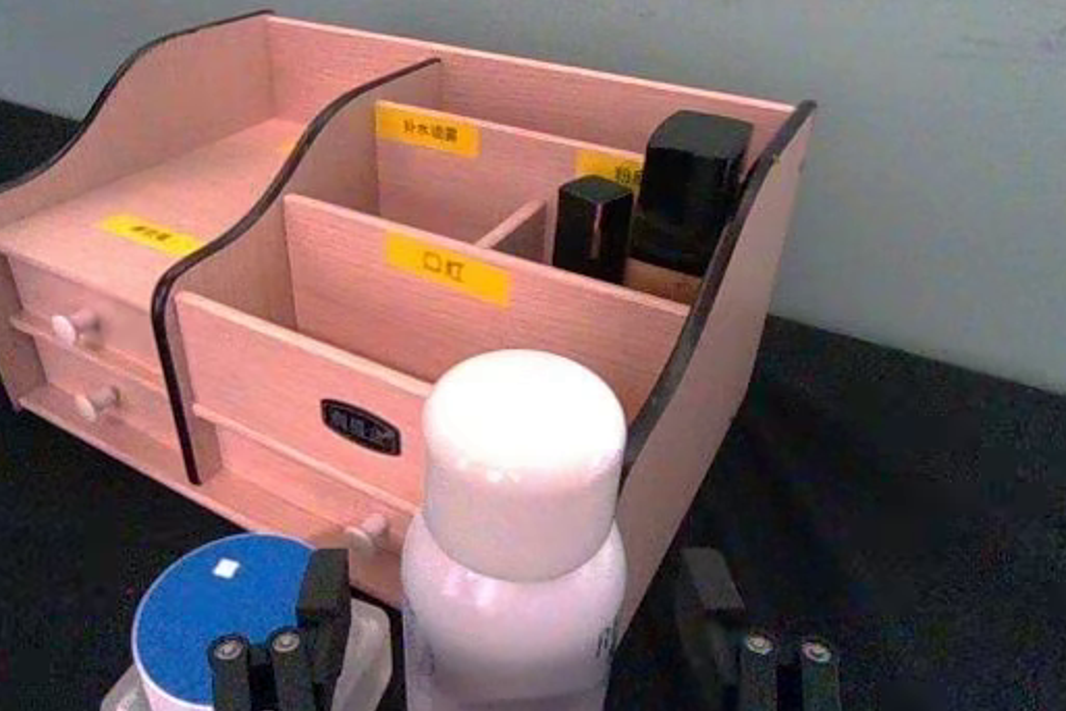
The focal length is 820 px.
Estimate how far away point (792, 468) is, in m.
0.34
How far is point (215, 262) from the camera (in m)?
0.29
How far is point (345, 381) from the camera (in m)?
0.25
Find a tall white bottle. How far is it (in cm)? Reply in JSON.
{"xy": [512, 549], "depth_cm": 13.4}
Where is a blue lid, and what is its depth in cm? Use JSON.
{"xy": [240, 585], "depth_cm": 21.7}
